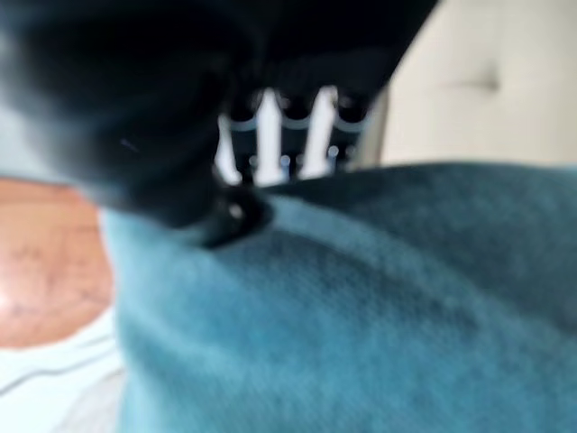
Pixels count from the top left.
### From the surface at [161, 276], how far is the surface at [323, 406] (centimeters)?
about 5.6 cm

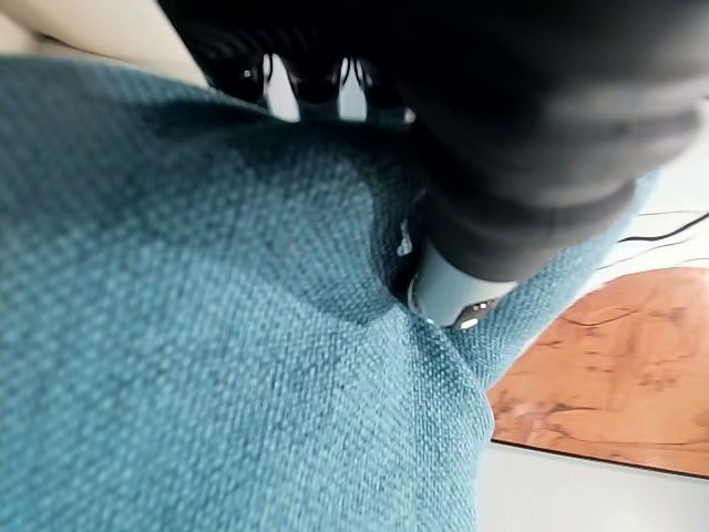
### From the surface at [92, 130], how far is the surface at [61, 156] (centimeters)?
about 0.8 cm

